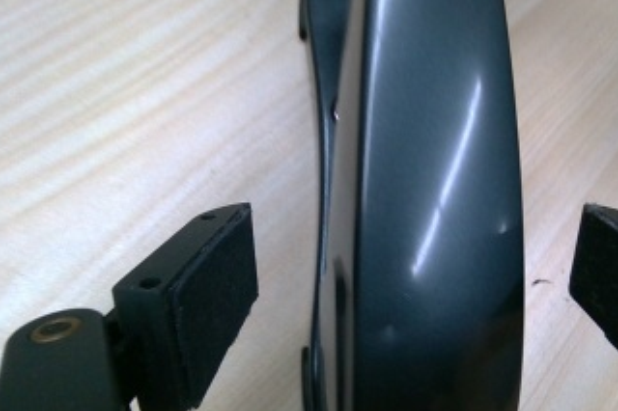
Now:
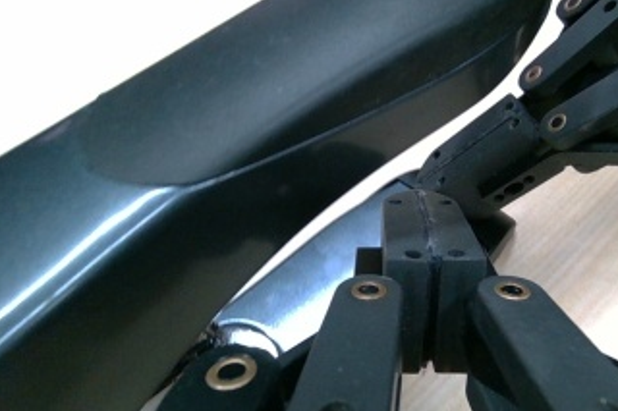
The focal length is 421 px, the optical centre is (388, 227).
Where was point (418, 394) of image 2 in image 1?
hidden
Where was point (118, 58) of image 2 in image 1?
out of view
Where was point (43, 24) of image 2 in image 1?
out of view
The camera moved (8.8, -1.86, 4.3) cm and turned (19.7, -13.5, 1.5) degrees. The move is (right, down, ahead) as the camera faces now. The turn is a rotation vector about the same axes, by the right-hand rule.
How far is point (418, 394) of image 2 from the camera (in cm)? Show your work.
Match in image 1: hidden, so can't triangulate
Depth by eye ≈ 12.5 cm
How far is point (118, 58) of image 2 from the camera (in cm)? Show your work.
Match in image 1: out of view, so can't triangulate
Depth by eye ≈ 23.9 cm
